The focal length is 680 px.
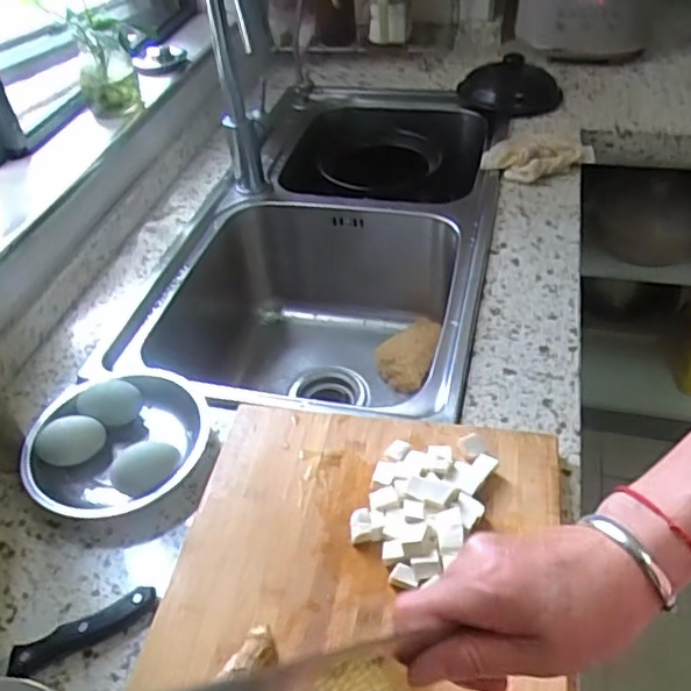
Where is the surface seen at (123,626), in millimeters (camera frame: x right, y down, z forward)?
(-168, 214, 516)

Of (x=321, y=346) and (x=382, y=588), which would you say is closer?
(x=382, y=588)

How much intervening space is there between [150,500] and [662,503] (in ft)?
1.382

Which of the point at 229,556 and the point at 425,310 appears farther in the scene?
the point at 425,310

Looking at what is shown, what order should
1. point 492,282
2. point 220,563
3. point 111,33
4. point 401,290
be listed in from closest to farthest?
point 220,563 < point 492,282 < point 111,33 < point 401,290

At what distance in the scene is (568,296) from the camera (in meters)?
0.765

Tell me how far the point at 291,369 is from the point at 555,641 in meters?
0.771

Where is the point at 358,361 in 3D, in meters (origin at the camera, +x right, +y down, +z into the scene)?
(0.020, 0.023, 1.007)

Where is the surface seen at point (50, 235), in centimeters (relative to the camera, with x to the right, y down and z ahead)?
(-34.2, -12.7, 78.7)

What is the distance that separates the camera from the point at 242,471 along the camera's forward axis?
0.590 m

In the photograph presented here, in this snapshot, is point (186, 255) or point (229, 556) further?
point (186, 255)

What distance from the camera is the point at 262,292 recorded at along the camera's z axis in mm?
1040

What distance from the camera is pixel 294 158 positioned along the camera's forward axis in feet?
3.360

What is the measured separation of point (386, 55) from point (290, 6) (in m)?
0.193

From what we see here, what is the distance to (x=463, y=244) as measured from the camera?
865mm

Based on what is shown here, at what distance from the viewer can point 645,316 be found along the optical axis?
1.567 meters

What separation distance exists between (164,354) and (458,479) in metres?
0.590

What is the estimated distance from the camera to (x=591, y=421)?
1554 mm

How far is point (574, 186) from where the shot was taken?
934 millimetres

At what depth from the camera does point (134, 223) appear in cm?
92.2

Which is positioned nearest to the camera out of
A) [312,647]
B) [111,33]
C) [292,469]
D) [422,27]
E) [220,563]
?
[312,647]

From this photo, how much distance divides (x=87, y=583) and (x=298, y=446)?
203 mm

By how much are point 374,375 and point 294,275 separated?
19.6cm
